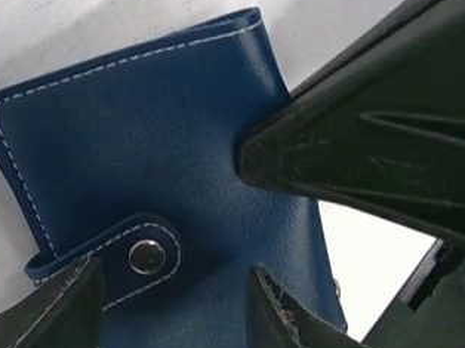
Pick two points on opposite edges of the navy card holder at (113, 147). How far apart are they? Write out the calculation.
Physical size ≈ 6.5 cm
Opposite edges: (27, 266), (258, 189)
Size in the image = √((258 - 27)² + (266 - 189)²) = 243 px
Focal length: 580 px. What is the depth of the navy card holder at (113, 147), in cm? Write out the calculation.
Distance from the camera = focal length · physical size / size in the image = 580 · 6.5 / 243 = 15.5 cm
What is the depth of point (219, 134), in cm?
15.0
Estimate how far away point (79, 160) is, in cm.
14.8
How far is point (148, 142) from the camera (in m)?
0.15
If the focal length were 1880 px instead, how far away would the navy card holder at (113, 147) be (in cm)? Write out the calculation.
Distance from the camera = focal length · physical size / size in the image = 1880 · 6.5 / 243 = 50.3 cm
